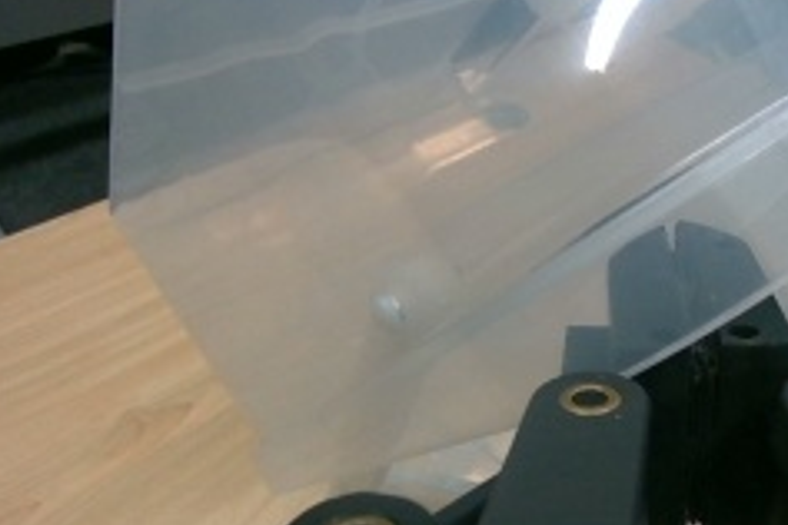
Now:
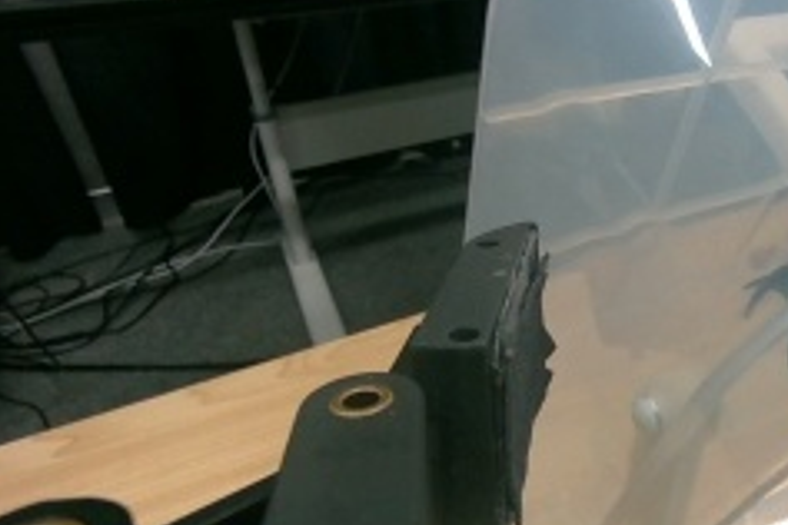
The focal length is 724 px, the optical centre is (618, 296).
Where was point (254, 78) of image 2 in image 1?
out of view
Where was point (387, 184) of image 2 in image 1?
[47, 85]
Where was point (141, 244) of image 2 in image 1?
out of view
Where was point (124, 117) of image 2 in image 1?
out of view
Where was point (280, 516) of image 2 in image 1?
on the gripper
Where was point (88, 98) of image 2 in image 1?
out of view
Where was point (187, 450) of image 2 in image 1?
out of view
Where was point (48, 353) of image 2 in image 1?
out of view
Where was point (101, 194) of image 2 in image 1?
out of view
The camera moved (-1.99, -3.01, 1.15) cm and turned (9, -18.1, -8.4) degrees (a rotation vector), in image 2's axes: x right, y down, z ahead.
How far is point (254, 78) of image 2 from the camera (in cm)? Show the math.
In image 1: out of view, so can't triangulate
Depth ~ 144.4 cm
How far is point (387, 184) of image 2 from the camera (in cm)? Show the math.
In image 1: (47, 85)
Lens distortion: small
Without the rotation = (47, 85) rotated by (-9, 18.1, 8.4) degrees = (385, 177)
Shift in y = 177 - 184 = -7 px, too small to triangulate
Depth ~ 211.6 cm
